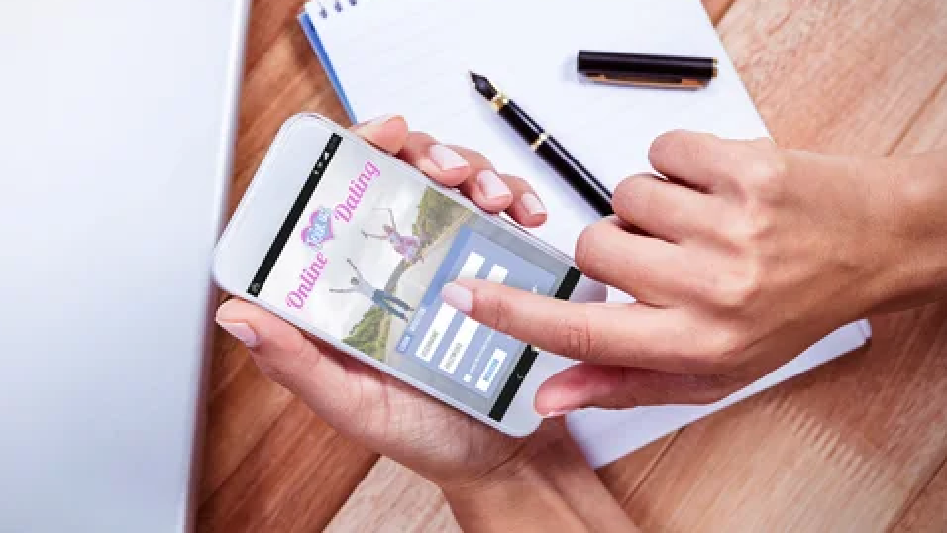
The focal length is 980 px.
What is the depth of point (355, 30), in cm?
41.8
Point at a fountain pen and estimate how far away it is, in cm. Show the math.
Pixel: (547, 147)
Edges: (470, 72), (611, 211)
Size in the image = √((611 − 470)² + (211 − 72)²) = 198 px
Actual size ≈ 8.4 cm
Distance = focal length × actual size ÷ size in the image = 980 × 8.4 ÷ 198 = 41.6 cm
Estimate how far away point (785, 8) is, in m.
0.426
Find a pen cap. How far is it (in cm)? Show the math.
Pixel: (644, 66)
Edges: (579, 62), (714, 70)
Size in the image = √((714 − 579)² + (70 − 62)²) = 135 px
Actual size ≈ 5.7 cm
Distance = focal length × actual size ÷ size in the image = 980 × 5.7 ÷ 135 = 41.4 cm
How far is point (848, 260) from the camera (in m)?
0.355
